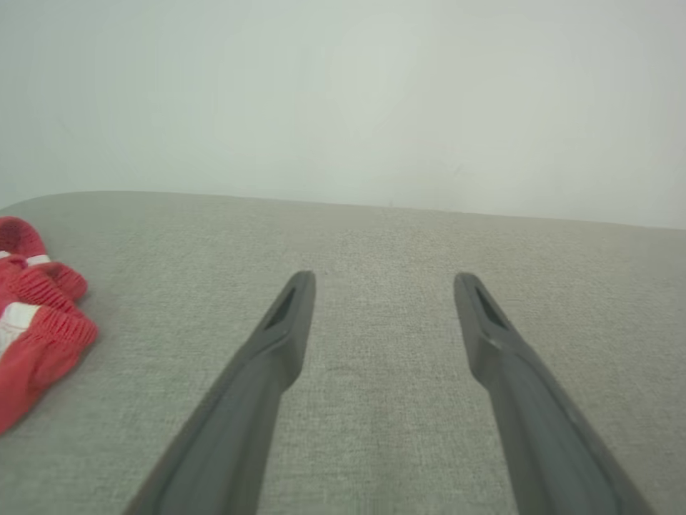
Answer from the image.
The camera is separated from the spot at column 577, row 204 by 0.595 meters.
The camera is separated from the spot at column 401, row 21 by 0.464 meters.
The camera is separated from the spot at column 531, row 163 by 0.560 meters.
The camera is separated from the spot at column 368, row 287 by 0.253 meters.
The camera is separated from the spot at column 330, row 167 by 0.567 meters.
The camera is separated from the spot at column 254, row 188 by 0.585 meters.
